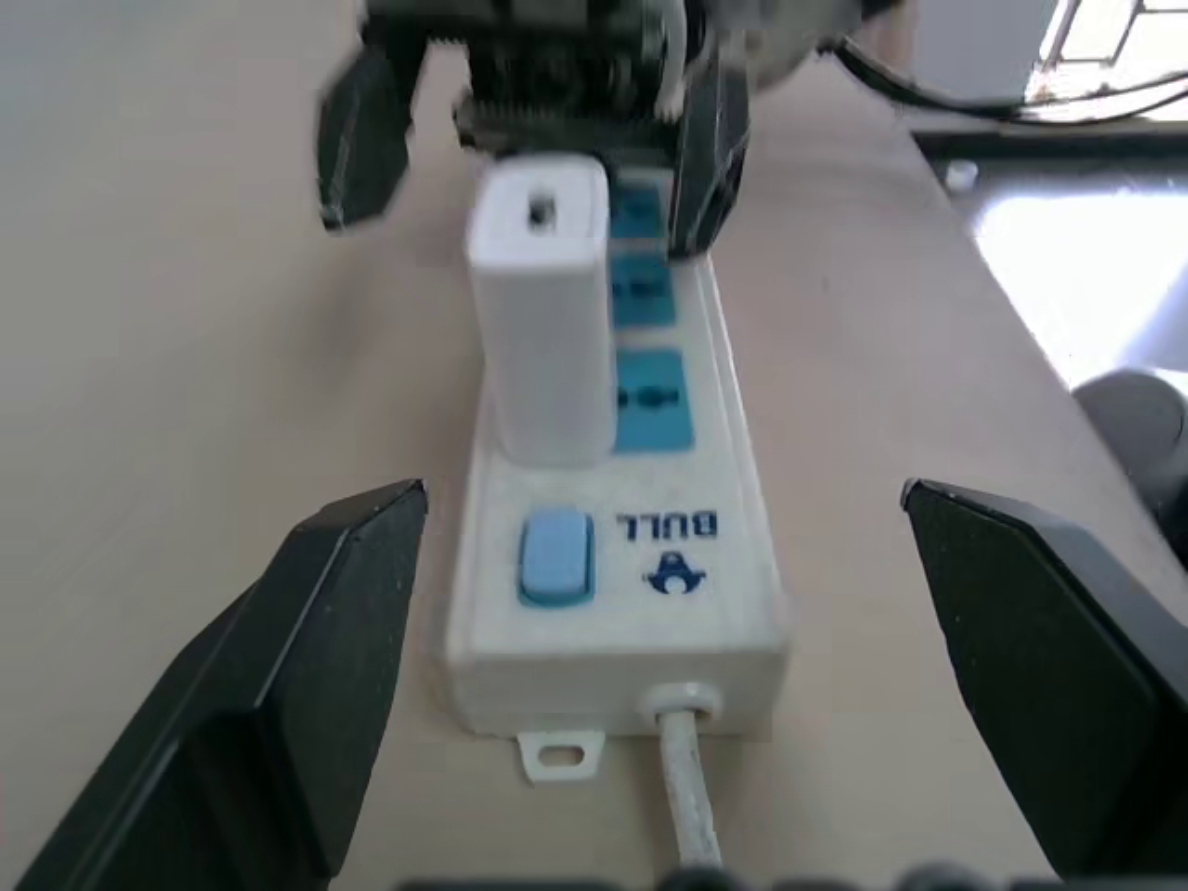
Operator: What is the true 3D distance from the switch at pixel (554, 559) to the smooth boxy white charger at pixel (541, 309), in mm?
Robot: approx. 42 millimetres
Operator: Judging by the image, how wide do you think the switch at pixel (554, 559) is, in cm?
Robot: approx. 1.3 centimetres
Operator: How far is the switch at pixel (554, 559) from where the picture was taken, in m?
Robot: approx. 0.125 metres
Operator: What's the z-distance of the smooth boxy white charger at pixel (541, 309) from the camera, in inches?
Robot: approx. 4.7 inches
